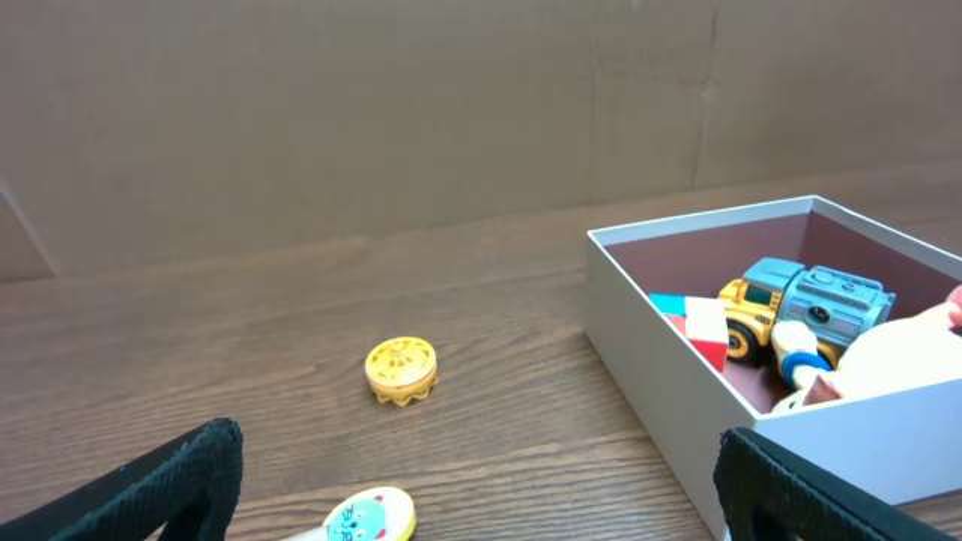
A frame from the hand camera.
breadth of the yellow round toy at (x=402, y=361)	47 mm.
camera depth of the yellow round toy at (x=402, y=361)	349 mm.
